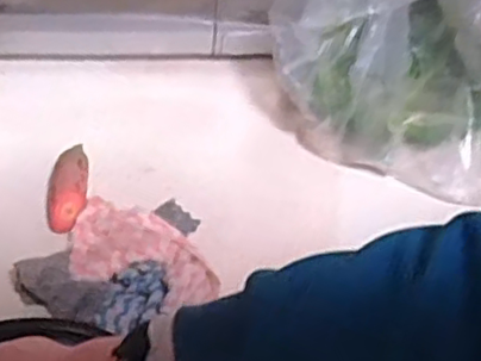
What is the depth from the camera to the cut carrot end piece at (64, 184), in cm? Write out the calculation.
Edges: (70, 147), (63, 235)
Actual span across the line of sight ~ 7.6 cm
Span in the image = sqrt((70 - 63)**2 + (235 - 147)**2) = 88 px
Focal length ~ 760 px
Depth = focal length * actual span / span in the image = 760 * 7.6 / 88 = 65.6 cm
